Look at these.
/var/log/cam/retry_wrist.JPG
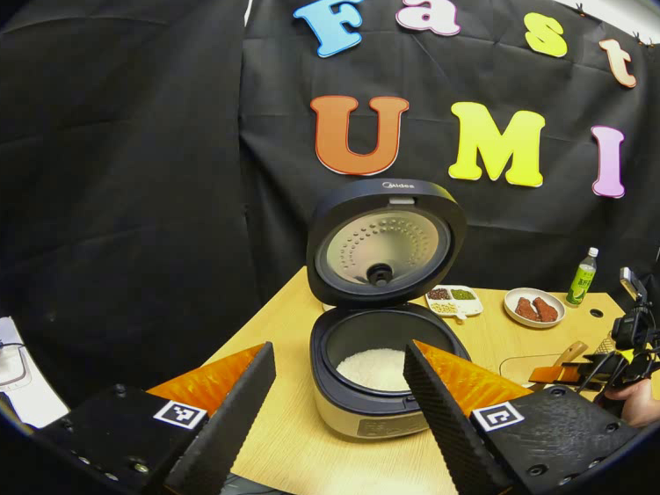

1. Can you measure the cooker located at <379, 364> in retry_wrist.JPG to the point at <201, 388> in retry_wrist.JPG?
15 in
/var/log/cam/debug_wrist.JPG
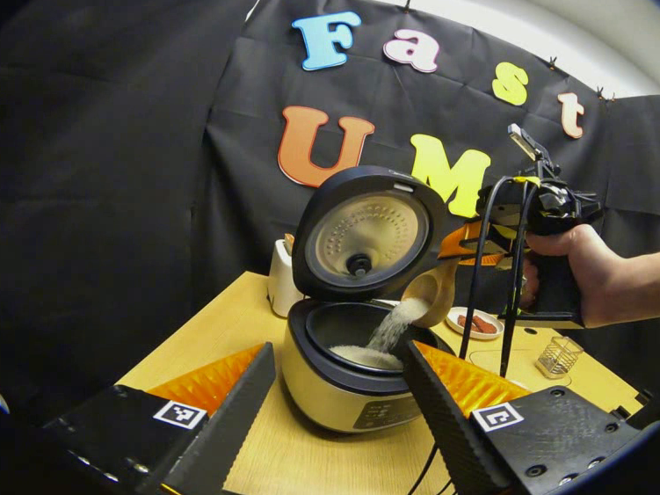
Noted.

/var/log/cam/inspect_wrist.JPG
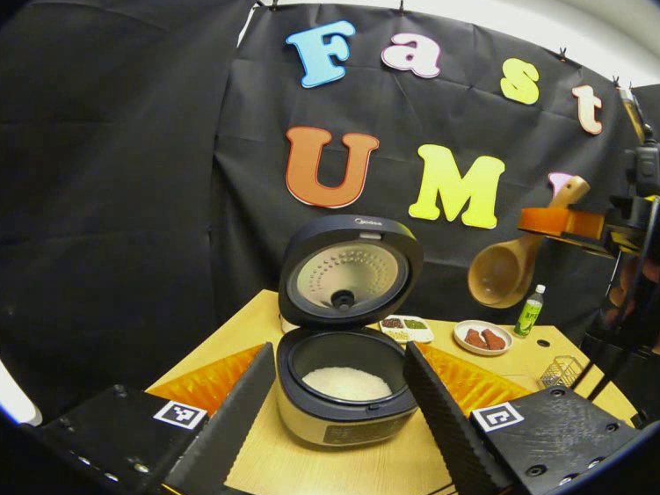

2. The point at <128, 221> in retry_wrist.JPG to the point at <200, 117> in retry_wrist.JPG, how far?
16 in
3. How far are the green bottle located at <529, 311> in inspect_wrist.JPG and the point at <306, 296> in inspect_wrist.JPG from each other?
27 in
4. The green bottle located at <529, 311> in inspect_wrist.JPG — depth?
26 in
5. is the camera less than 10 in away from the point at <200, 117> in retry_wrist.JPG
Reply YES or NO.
NO
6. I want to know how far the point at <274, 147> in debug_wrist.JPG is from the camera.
32 in
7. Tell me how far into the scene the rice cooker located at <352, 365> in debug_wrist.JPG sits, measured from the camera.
11 in
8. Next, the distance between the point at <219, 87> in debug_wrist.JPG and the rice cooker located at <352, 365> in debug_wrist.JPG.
38 in
